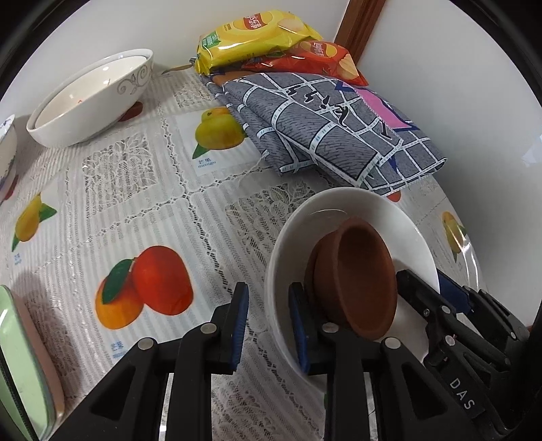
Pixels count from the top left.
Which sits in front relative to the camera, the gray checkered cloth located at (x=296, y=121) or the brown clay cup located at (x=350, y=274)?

The brown clay cup

